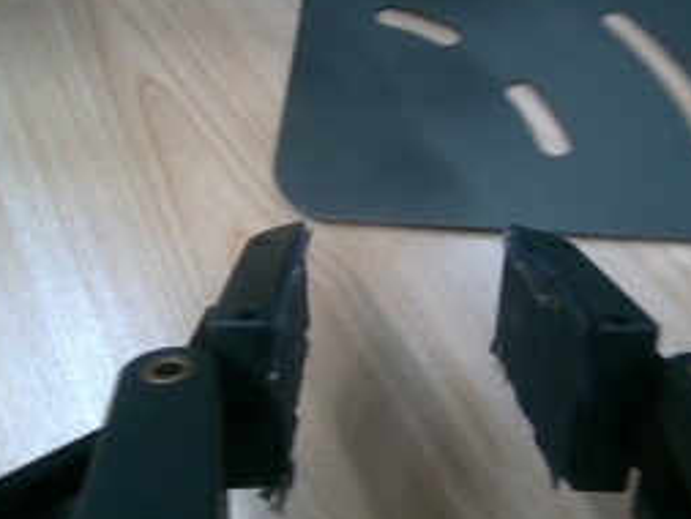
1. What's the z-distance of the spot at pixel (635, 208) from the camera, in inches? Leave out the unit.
5.5
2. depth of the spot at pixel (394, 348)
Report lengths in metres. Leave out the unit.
0.129
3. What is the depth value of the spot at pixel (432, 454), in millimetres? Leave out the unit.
119
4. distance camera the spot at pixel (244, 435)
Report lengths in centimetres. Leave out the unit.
7.6
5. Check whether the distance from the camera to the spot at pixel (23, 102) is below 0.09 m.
no
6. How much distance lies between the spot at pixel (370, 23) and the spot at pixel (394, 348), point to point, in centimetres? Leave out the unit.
9.8
